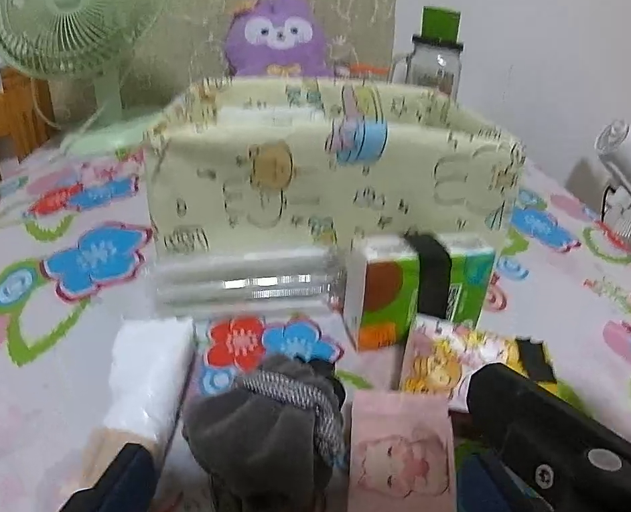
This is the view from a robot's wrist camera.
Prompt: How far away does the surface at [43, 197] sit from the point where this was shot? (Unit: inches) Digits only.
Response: 14

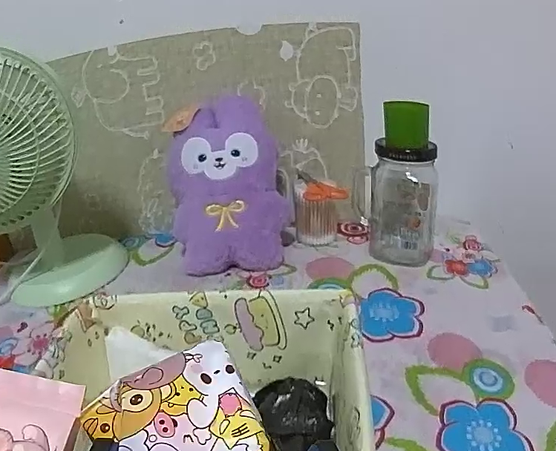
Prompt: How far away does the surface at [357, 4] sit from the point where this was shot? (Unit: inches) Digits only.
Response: 22

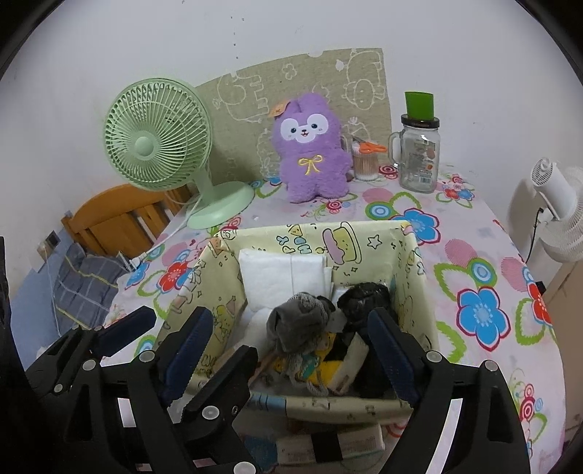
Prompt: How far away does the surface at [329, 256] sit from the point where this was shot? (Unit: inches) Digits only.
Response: 9

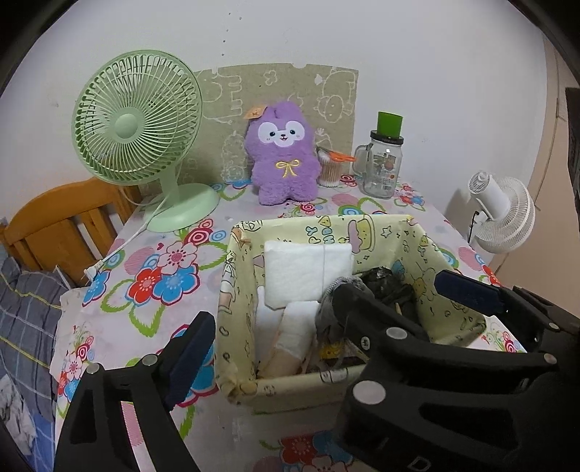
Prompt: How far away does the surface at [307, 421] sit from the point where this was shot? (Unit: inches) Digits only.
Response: 6

